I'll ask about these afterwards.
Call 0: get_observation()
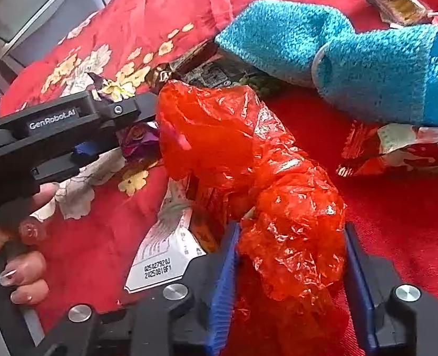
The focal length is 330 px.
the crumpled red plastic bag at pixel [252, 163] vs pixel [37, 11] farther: Pixel [37, 11]
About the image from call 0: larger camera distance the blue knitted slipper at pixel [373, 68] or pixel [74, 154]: Pixel [74, 154]
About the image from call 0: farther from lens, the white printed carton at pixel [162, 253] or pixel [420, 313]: The white printed carton at pixel [162, 253]
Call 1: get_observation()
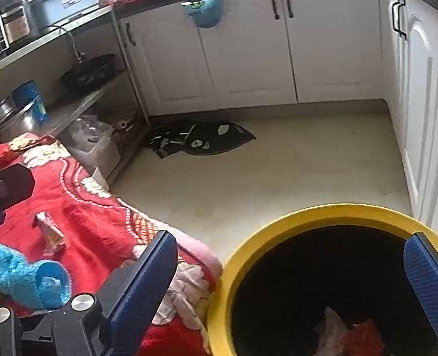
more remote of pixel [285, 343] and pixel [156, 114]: Pixel [156, 114]
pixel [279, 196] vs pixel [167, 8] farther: Pixel [167, 8]
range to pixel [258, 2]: 1237 millimetres
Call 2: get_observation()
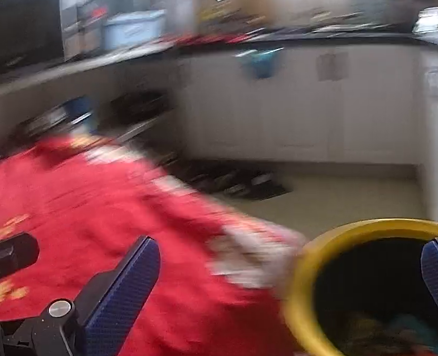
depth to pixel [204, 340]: 250 millimetres
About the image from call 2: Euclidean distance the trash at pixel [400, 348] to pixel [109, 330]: 444 millimetres
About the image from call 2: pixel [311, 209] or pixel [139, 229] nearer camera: Pixel [139, 229]
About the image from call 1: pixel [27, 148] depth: 657 millimetres
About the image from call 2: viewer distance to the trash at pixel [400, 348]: 363 millimetres
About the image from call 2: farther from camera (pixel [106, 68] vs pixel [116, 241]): Pixel [106, 68]
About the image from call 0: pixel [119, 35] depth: 436 millimetres
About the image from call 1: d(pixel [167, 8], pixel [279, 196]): 1008 millimetres
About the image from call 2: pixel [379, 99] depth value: 1320 millimetres
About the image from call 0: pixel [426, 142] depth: 112 millimetres
